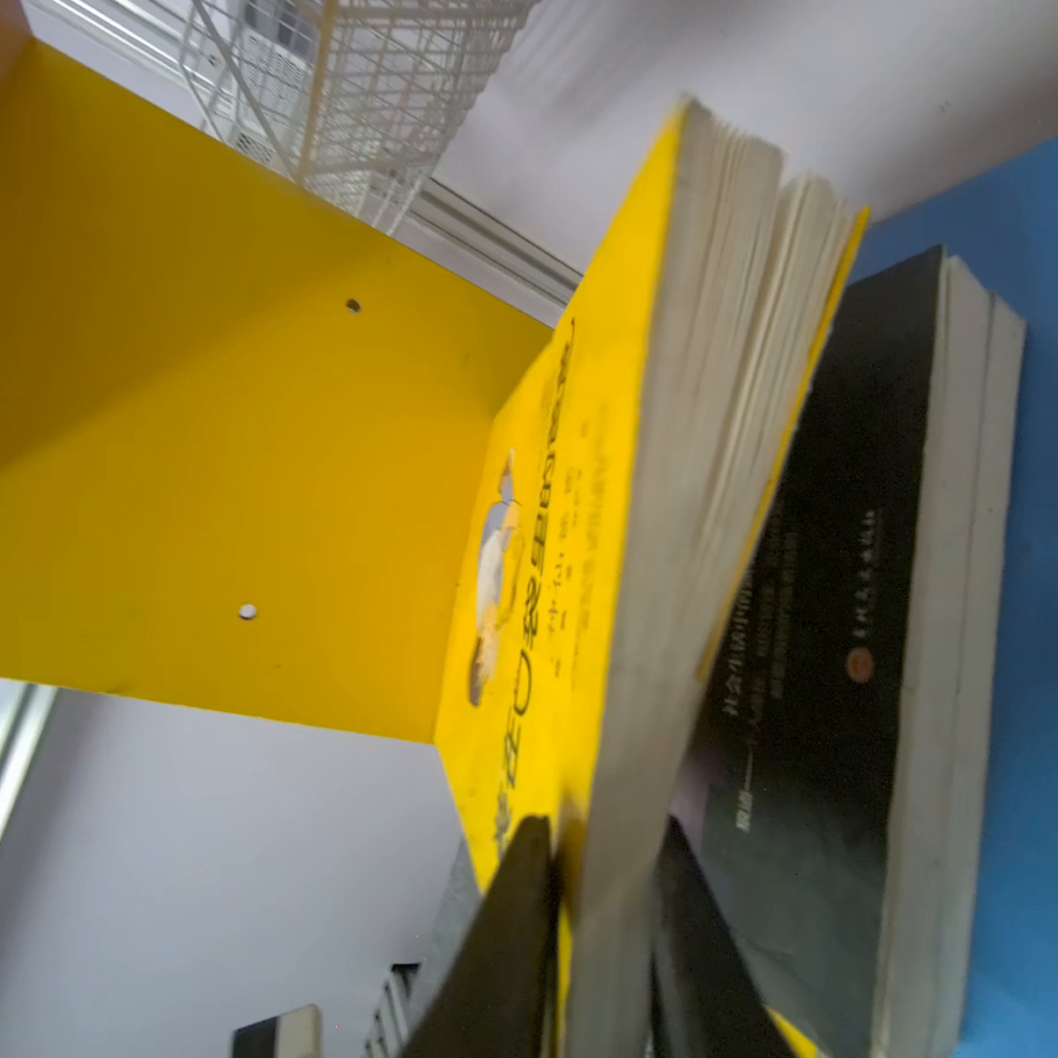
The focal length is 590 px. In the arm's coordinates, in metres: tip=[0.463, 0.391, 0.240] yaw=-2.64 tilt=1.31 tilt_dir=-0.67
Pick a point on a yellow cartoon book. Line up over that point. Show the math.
Yellow cartoon book: at (565, 512)
Where the gripper would land: (788, 869)
Error right in the picture: about 0.014 m (as if seen from straight overhead; perspective puts the point's pixel left of the landing spot)
Error up in the picture: about 0.048 m
Picture right, in the arm's axes = (cos(yaw), sin(yaw)) = (cos(-2.64), sin(-2.64)) = (-0.877, -0.481)
Picture up, in the arm's axes = (-sin(yaw), cos(yaw)) = (0.481, -0.877)
Move = error right * picture right + error up * picture up = 0.014 * (-0.877, -0.481) + 0.048 * (0.481, -0.877) = (0.011, -0.049) m
Target = tip + move = (0.463, 0.391) + (0.011, -0.049) = (0.474, 0.342) m
Length of the move = sqrt(0.011^2 + (-0.049)^2) = 0.050 m
Lined up before the move (within 0.02 m)? 0.050 >= 0.02, so no
